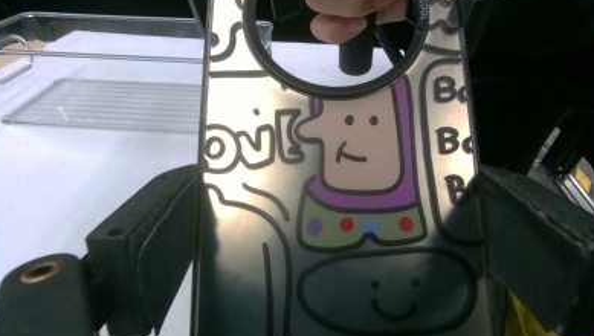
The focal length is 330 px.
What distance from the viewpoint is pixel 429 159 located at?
8.4 cm

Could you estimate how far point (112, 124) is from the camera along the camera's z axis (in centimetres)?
31.6

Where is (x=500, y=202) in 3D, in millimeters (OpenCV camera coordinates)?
(46, 8, 74)

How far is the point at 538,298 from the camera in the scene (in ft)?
0.207

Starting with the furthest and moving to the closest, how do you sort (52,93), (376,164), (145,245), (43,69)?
(52,93), (43,69), (376,164), (145,245)

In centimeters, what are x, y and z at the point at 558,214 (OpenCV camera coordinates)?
(4.9, 0.9, 6.0)

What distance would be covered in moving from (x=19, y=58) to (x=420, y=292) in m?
0.343

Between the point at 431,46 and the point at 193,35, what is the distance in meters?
0.297

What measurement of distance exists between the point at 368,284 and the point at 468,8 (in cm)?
8.1

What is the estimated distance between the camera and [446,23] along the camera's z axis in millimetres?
91

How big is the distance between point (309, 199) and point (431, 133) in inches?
1.43

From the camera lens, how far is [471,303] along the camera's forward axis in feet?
0.262

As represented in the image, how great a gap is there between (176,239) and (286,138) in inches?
1.39

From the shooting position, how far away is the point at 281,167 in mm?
84

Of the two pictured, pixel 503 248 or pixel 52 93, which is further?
pixel 52 93

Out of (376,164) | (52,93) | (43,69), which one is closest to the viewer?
(376,164)

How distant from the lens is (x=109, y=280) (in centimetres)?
6.3

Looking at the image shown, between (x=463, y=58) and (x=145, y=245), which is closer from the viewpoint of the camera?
(x=145, y=245)

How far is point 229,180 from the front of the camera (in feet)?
0.273

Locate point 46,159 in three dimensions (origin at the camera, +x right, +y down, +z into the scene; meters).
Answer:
(-0.208, -0.007, 0.278)

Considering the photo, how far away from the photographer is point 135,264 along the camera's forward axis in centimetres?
6.1
